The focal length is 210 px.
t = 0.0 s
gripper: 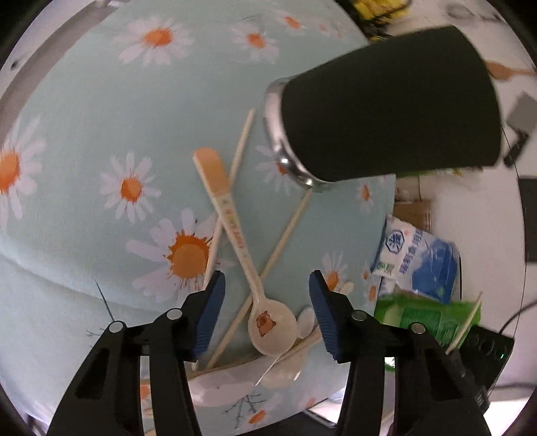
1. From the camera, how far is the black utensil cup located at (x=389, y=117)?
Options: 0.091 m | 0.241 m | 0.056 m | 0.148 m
0.091 m
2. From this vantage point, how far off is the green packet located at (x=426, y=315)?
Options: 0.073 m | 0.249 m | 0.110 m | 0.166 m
0.249 m
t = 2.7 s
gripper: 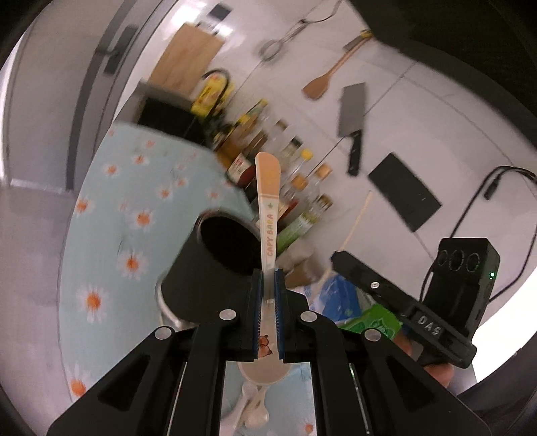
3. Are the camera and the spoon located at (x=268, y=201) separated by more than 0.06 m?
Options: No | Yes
Yes
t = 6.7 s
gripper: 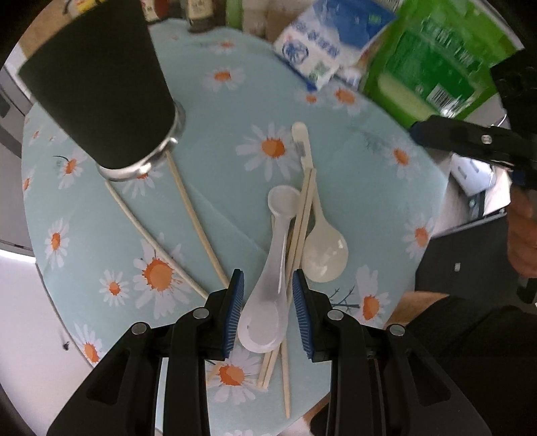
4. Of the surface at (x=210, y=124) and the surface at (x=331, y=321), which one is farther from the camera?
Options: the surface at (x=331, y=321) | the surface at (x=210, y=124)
the surface at (x=210, y=124)
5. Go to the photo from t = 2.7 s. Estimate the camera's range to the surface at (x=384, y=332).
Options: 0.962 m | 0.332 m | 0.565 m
0.332 m
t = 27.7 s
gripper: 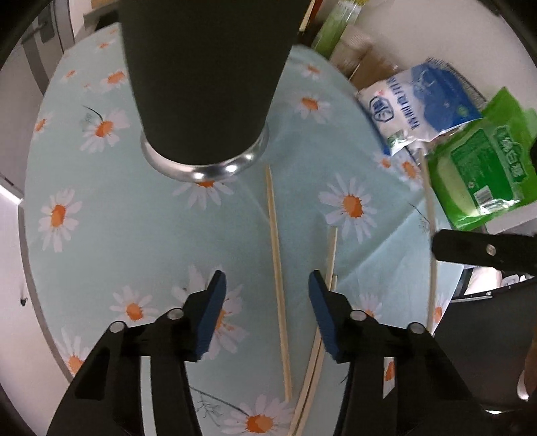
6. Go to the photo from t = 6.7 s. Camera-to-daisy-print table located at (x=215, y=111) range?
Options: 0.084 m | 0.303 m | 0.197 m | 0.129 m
0.197 m
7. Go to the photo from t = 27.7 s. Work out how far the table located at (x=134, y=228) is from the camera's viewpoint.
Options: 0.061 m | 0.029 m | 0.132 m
0.132 m
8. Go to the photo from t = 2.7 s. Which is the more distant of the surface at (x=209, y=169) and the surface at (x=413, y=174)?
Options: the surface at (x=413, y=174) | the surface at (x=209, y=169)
the surface at (x=209, y=169)
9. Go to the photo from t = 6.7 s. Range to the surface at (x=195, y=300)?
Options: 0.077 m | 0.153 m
0.153 m
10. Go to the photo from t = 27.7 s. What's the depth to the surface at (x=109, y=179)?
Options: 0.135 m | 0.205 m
0.135 m
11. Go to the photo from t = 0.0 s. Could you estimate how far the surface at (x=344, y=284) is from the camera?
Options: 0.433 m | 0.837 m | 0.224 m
0.224 m
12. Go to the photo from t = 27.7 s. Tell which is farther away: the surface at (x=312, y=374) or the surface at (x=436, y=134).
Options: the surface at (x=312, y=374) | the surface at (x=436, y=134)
the surface at (x=436, y=134)
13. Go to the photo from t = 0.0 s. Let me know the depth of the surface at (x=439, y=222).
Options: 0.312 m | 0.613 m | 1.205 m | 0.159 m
0.312 m
